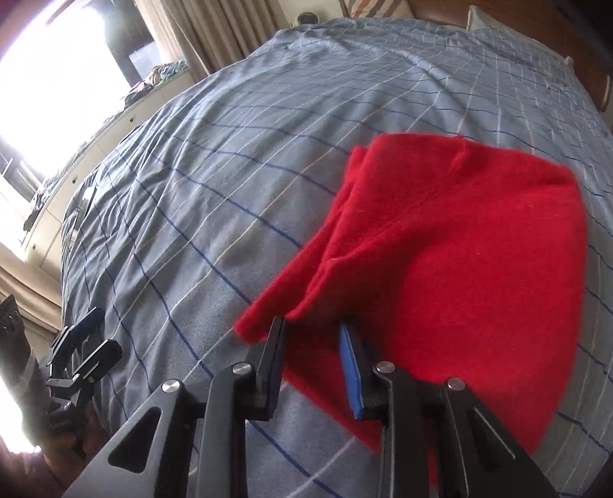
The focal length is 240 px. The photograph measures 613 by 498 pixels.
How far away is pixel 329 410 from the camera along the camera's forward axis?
0.099 metres

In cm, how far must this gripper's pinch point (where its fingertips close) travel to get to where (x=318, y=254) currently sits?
4.1

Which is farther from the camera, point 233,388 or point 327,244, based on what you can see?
point 327,244

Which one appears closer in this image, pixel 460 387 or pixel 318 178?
pixel 460 387

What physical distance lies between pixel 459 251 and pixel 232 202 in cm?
17.9

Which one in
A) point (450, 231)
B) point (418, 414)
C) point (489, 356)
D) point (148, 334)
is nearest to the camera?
point (418, 414)

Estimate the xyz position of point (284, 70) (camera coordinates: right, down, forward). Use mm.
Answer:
(-57, -432, 393)

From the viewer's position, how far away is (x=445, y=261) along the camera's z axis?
11.0 centimetres

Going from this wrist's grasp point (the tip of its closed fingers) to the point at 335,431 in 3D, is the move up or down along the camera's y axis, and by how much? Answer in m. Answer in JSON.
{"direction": "down", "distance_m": 0.047}

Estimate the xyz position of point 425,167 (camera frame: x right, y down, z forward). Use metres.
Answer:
(0.078, -0.065, 0.136)

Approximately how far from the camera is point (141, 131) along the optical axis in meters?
0.452

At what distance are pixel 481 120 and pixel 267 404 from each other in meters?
0.335

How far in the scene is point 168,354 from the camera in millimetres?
137

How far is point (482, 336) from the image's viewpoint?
0.299ft

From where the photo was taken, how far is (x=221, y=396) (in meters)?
0.061

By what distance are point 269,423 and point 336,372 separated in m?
0.047

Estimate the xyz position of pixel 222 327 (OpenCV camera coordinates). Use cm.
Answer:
(-5.6, 4.1, 13.9)

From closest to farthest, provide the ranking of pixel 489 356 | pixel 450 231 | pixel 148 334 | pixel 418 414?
1. pixel 418 414
2. pixel 489 356
3. pixel 450 231
4. pixel 148 334

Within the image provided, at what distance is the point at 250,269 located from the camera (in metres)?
0.157

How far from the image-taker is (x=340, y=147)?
201 mm

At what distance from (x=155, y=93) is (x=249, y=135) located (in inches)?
66.43

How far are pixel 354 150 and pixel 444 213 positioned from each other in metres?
0.096

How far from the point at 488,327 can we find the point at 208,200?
0.777 feet

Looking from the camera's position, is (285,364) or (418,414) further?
(285,364)

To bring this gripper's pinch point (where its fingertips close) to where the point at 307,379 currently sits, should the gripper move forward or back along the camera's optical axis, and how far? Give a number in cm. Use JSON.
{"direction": "back", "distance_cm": 2.0}

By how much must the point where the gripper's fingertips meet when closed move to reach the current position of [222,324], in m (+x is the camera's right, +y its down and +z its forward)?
(-0.057, 0.002, 0.011)

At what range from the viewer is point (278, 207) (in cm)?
17.9
